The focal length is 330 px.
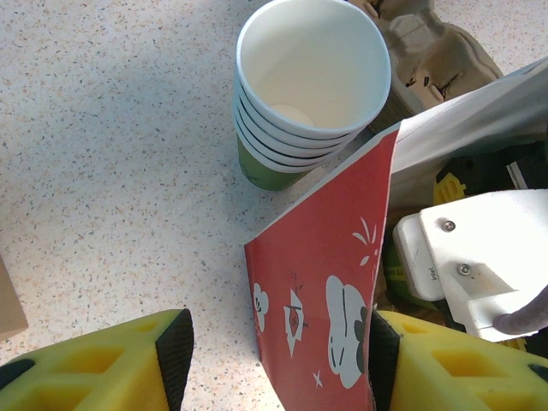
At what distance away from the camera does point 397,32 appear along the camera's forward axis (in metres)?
0.289

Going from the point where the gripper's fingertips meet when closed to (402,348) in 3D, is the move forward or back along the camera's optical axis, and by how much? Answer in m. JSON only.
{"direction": "back", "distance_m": 0.024}

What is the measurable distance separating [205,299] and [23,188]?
0.640 ft

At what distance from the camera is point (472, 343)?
0.069 m

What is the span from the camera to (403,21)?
0.957 feet

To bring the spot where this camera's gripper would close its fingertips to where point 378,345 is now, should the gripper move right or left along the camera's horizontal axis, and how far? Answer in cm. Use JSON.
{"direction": "right", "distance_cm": 2.5}

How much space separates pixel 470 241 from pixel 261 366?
0.227m

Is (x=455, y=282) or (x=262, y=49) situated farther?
(x=262, y=49)

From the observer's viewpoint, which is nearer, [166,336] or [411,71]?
[166,336]

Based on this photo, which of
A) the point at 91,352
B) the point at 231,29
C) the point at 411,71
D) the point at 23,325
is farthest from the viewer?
the point at 231,29

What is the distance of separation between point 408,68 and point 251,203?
0.641ft

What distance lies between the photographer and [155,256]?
309 mm

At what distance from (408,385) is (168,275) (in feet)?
0.896

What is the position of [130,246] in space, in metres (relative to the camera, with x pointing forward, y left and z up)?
(0.308, 0.133, -0.038)

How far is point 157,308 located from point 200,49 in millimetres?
274

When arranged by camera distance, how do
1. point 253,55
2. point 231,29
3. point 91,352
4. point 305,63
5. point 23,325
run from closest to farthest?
point 91,352
point 253,55
point 305,63
point 23,325
point 231,29

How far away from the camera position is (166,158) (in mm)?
331

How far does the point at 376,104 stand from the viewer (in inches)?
7.34

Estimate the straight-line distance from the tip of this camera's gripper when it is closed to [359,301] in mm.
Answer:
25

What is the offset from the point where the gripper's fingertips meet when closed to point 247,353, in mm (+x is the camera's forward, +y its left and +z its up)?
(211, 26, -101)

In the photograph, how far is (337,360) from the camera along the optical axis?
9.9cm

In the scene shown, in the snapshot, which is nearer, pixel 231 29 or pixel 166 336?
pixel 166 336

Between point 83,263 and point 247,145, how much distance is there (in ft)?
0.625

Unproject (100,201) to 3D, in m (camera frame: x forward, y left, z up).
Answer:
(0.312, 0.163, 0.003)

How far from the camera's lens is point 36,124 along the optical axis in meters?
0.317

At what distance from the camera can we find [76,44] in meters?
0.342

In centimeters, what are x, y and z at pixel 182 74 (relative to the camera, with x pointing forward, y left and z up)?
(35.4, 9.7, 13.9)
